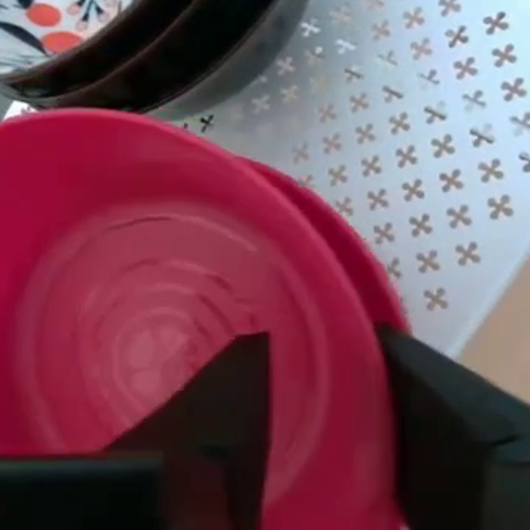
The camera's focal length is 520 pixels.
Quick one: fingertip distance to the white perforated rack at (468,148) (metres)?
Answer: approximately 0.080 m
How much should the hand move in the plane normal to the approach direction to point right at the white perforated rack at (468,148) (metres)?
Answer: 0.049 m to the right, 0.032 m up
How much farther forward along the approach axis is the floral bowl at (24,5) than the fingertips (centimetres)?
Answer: approximately 8.2 cm
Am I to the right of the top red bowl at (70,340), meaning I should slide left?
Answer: yes
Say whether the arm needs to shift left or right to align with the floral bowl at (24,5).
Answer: left
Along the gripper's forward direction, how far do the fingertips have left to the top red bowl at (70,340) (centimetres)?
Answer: approximately 1.1 cm
